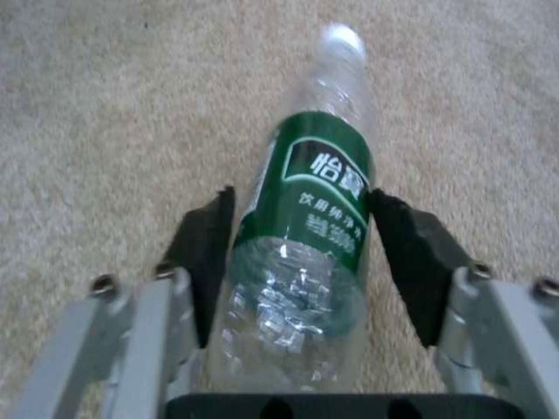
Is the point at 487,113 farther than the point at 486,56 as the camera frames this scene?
No

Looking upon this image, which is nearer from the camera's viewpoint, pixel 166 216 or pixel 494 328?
pixel 494 328

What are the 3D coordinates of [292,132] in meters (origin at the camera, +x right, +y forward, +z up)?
(0.005, 0.126, 0.026)

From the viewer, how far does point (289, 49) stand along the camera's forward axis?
0.251 meters

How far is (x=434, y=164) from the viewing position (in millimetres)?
210

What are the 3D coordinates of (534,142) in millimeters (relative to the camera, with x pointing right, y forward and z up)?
(219, 243, 44)

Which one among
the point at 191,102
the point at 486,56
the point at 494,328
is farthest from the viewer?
the point at 486,56

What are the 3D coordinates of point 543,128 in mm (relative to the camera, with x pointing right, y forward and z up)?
(237, 254, 56)

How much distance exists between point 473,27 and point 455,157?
0.194 meters

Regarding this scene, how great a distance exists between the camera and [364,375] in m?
0.135

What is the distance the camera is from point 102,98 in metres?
0.191

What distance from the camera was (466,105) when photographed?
25.4 cm

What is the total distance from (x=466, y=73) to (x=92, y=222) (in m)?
0.328

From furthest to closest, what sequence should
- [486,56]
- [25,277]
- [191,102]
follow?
[486,56]
[191,102]
[25,277]

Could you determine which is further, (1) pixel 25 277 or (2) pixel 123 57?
(2) pixel 123 57

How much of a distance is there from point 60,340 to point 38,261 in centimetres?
10.0

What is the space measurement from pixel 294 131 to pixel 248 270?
0.169 ft

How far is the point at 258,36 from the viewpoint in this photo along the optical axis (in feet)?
0.827

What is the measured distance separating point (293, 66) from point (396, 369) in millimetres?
187

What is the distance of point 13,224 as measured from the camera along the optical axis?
143 millimetres

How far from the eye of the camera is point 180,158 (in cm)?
17.8

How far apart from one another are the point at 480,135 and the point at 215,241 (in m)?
0.242

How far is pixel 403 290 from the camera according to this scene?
4.10 inches
